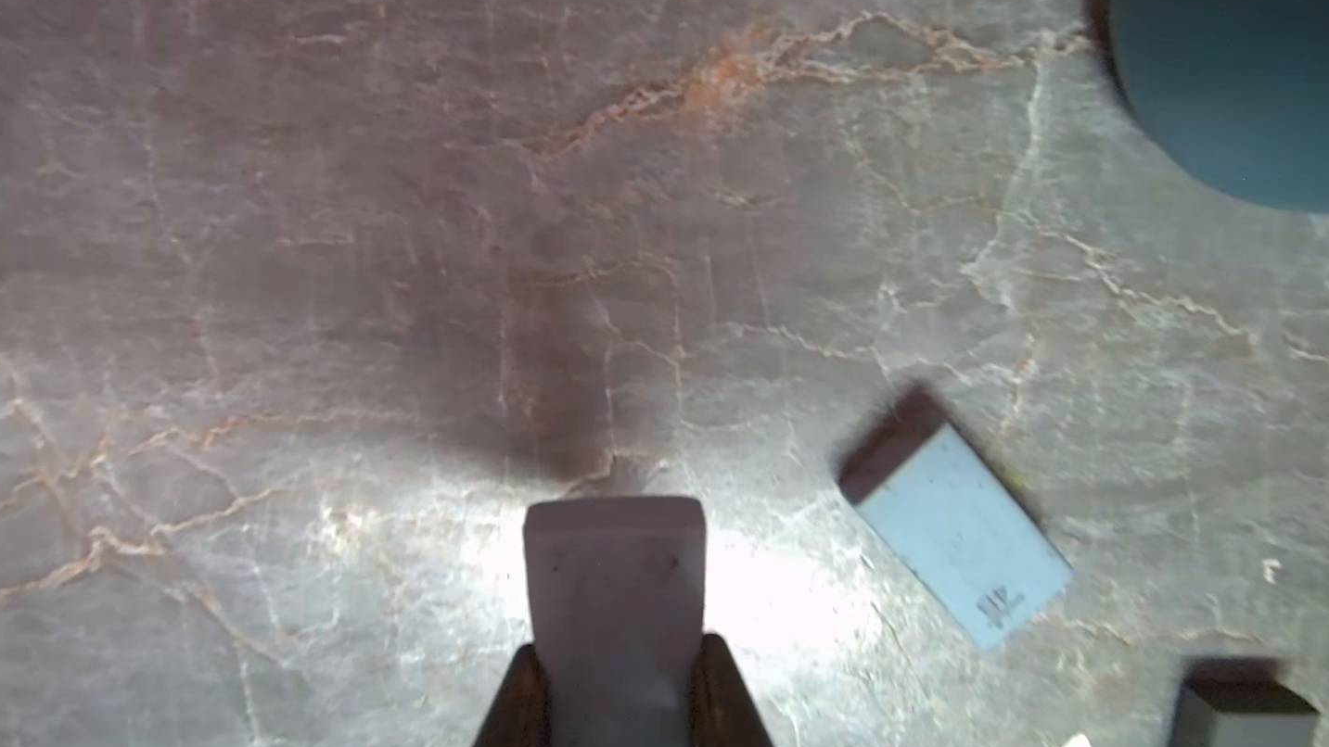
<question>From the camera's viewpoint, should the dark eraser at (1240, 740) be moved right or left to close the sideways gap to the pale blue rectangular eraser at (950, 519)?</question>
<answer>left</answer>
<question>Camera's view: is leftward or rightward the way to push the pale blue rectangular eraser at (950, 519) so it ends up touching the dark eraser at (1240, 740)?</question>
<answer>rightward</answer>
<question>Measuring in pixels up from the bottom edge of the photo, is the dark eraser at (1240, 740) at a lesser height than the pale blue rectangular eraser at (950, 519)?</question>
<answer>yes</answer>
